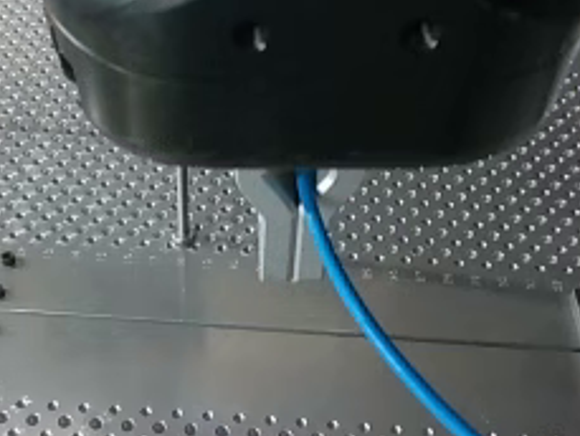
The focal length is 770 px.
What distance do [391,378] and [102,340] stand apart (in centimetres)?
19.8

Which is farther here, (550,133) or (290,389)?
(550,133)

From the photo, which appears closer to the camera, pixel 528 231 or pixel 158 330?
pixel 158 330

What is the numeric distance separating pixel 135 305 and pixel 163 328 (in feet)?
0.094

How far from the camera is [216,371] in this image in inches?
20.25

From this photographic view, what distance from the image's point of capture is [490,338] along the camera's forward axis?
21.63 inches

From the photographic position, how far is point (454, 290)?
1.887 ft

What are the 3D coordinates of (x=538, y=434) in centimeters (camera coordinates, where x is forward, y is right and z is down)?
(50.4, 15.7, 13.8)

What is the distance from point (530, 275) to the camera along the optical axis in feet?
1.940

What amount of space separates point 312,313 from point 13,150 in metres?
0.292

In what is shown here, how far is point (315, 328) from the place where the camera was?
54.3 cm

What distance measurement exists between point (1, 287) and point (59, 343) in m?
0.066

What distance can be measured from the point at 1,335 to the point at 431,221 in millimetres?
335

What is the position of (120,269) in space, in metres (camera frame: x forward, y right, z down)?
(0.564, -0.126, 0.039)

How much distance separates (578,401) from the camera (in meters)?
0.523

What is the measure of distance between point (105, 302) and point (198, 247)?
8.5cm

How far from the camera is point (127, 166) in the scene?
636mm

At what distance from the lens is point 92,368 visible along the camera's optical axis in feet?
1.663

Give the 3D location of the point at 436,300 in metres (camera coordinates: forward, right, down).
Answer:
(0.568, 0.106, 0.060)

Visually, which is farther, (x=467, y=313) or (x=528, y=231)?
(x=528, y=231)

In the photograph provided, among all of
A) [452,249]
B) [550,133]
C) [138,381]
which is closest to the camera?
[138,381]

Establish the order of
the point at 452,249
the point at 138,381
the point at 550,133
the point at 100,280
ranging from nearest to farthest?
the point at 138,381, the point at 100,280, the point at 452,249, the point at 550,133

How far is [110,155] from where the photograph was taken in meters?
0.642
